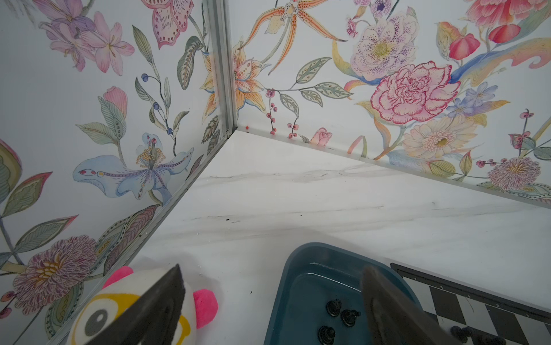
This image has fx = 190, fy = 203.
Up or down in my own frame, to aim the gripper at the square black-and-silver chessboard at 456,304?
The gripper should go down.
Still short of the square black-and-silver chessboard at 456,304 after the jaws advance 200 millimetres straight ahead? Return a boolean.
False
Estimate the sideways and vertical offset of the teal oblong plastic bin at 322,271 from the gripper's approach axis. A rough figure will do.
You'd move 78 millimetres right and 175 millimetres down.
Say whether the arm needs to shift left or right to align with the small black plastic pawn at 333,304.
From what I can see, right.
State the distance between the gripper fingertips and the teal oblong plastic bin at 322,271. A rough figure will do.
234 millimetres away.
